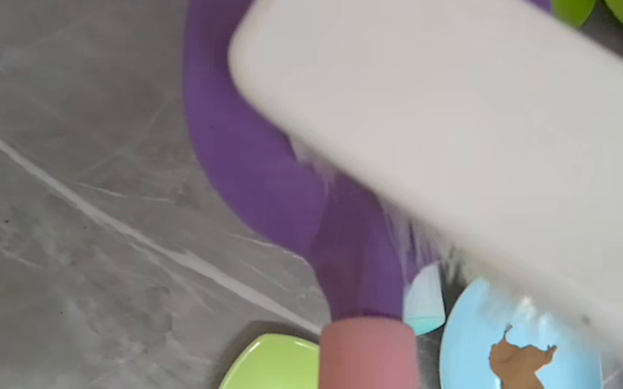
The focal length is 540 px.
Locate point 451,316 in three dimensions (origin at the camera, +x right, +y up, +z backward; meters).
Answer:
(0.054, -0.044, -0.199)

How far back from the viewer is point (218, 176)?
0.105 meters

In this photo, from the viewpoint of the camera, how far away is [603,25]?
24.9 centimetres

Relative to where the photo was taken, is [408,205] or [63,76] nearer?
[408,205]

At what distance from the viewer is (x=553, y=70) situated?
3.06 inches

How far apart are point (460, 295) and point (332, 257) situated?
0.117 meters

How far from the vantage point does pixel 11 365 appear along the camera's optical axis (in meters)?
0.204

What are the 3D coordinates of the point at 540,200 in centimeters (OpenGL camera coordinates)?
(3.2, -0.1, -7.3)

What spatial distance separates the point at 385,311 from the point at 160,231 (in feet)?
0.467

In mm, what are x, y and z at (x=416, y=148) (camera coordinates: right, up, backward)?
(15, 6, -78)

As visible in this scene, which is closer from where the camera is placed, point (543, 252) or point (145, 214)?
point (543, 252)

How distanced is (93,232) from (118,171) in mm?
24

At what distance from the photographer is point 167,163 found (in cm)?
22.2

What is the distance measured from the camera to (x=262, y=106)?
0.087 meters

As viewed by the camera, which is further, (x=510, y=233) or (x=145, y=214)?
(x=145, y=214)

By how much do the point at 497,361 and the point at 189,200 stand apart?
0.137 metres

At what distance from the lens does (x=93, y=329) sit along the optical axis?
209 mm

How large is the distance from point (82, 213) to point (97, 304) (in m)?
0.033

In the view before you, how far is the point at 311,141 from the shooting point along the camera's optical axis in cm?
8.4

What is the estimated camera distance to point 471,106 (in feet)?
0.258

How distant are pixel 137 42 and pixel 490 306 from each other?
0.554ft
